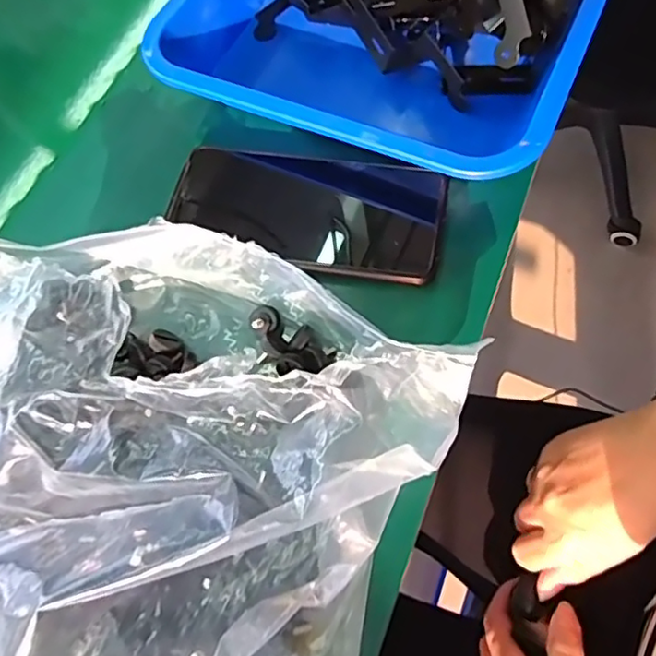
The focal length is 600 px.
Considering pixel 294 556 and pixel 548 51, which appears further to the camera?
pixel 548 51

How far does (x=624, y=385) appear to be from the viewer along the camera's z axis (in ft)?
3.36

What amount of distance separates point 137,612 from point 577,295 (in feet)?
3.34

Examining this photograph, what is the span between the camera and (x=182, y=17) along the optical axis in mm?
395

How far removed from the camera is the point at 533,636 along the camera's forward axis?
0.40 m

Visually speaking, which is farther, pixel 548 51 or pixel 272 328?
pixel 548 51

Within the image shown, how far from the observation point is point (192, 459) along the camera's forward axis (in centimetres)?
23.4

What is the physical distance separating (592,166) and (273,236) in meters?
0.71

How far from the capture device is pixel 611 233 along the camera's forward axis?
3.624ft

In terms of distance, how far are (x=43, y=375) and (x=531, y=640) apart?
1.081 ft

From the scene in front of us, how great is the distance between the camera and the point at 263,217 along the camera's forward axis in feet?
2.66

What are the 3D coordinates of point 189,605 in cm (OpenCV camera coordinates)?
(-4.9, 10.0, 24.9)

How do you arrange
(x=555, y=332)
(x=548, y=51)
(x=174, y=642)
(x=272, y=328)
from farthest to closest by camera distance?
(x=555, y=332), (x=548, y=51), (x=272, y=328), (x=174, y=642)

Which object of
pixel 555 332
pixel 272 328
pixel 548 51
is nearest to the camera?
pixel 272 328

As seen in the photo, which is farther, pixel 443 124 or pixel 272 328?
pixel 443 124

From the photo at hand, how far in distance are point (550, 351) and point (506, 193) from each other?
2.620 ft

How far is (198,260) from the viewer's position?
0.35 meters

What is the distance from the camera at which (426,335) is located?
32.1 cm

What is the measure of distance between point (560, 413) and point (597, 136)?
32.80 inches

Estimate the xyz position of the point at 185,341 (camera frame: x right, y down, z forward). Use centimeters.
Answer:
(-7.6, 0.4, 35.0)

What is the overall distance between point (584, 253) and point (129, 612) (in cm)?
106.7

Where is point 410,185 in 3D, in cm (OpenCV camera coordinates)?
(5.4, -9.3, 37.5)

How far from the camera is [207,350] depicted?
346 mm
